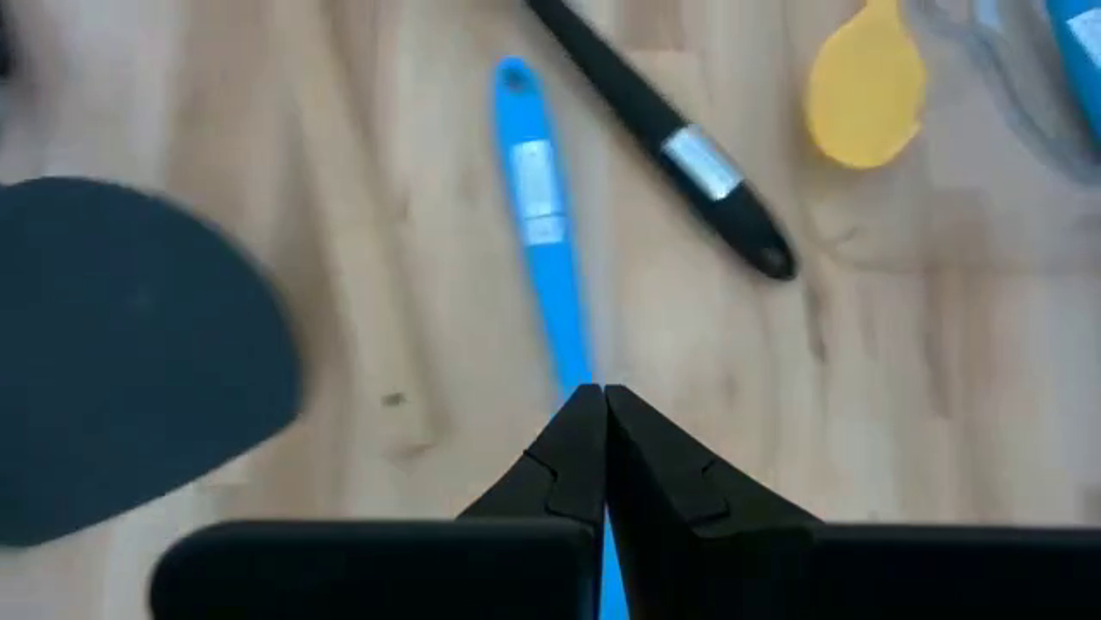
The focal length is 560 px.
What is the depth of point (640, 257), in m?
0.219
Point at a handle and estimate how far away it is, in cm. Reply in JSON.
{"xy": [697, 166], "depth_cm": 20.9}
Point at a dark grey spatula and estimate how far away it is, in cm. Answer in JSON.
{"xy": [150, 379], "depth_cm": 18.9}
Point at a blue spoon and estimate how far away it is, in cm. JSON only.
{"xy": [525, 131], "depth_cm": 21.2}
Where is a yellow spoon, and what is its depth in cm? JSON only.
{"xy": [866, 93], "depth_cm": 21.6}
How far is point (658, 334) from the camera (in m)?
0.214
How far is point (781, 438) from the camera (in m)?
0.210
